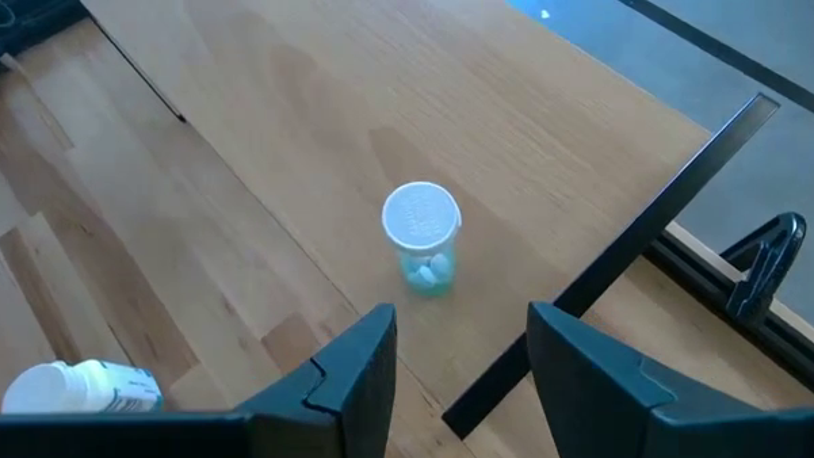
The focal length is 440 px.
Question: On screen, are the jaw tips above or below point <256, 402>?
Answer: above

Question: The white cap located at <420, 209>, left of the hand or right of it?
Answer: left

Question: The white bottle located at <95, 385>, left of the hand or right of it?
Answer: left

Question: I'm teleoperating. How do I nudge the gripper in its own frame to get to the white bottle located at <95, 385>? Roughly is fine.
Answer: left: 222 mm, down: 126 mm, forward: 133 mm

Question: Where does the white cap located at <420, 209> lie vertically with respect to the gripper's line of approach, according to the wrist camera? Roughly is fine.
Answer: up: 13 mm

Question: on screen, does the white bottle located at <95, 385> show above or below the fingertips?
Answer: below

